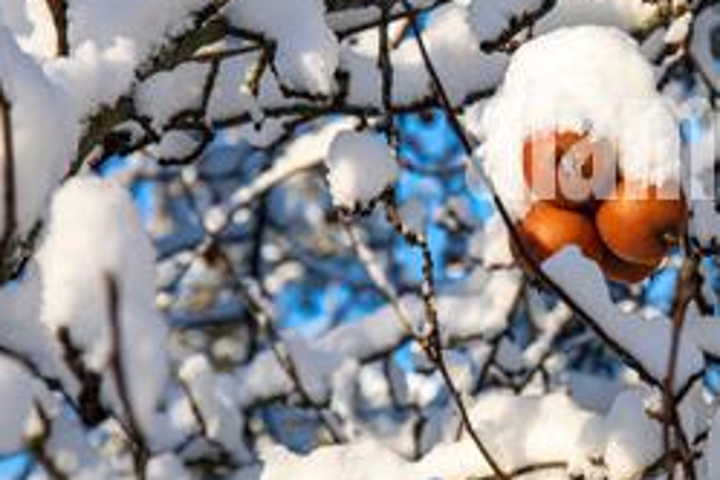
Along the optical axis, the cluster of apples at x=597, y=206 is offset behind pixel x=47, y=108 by 21.1 centimetres.
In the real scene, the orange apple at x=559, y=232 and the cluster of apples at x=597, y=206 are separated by 2.5 centimetres, point to point.
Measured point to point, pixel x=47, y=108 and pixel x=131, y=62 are 11.8 centimetres apart.
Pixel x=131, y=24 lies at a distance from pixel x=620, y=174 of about 26.3 centimetres.
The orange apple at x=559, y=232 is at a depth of 108.3 centimetres.
